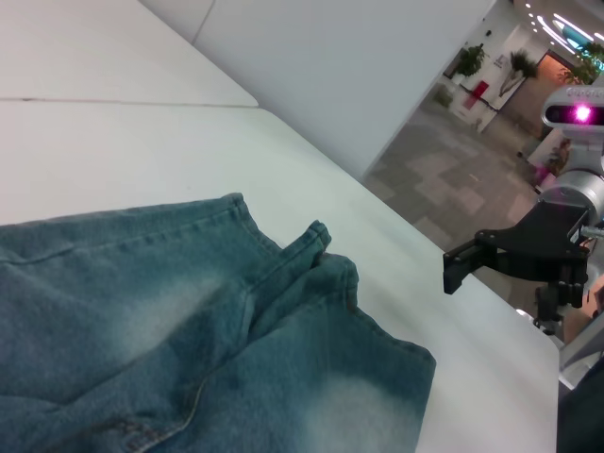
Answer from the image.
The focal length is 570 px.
the surface at column 527, row 341 range from camera	76 cm.
far object the surface at column 380, row 335 vs the surface at column 297, row 164	The surface at column 297, row 164.
farther object (the surface at column 76, row 14 | the surface at column 56, row 74)	The surface at column 76, row 14.
further back: the surface at column 131, row 394 or the surface at column 133, row 254	The surface at column 133, row 254.
measured distance the surface at column 527, row 341 to the surface at column 56, row 74	65 cm.
the surface at column 131, row 394 to the surface at column 76, row 14 dist	65 cm.
